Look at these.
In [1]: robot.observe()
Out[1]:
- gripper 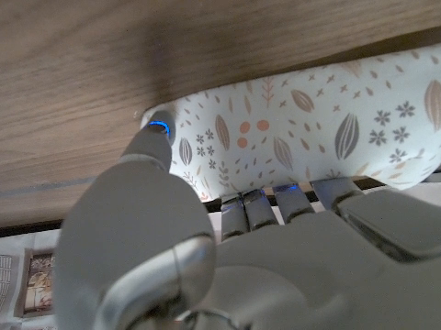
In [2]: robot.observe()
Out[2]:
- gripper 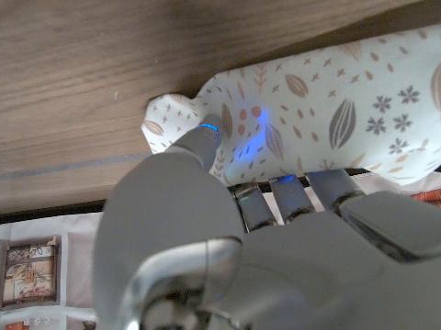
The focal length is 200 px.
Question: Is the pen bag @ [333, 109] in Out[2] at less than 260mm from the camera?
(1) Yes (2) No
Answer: 1

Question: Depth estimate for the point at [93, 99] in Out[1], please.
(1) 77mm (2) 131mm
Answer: 2

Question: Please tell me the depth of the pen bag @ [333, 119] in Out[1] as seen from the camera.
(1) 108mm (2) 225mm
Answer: 1

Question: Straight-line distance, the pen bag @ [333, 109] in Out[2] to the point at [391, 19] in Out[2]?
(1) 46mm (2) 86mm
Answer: 1

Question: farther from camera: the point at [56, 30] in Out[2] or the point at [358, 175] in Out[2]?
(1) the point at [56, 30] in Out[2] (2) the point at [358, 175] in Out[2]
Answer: 2

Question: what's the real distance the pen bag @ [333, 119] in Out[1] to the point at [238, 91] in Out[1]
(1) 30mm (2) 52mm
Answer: 2

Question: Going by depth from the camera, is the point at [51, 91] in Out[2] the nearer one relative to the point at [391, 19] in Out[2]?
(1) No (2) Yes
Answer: 1

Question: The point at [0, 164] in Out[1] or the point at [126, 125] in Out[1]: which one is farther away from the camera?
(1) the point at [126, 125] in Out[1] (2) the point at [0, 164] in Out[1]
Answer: 2

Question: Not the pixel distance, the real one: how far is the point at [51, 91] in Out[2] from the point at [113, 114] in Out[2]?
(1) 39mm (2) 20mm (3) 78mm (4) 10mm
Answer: 1

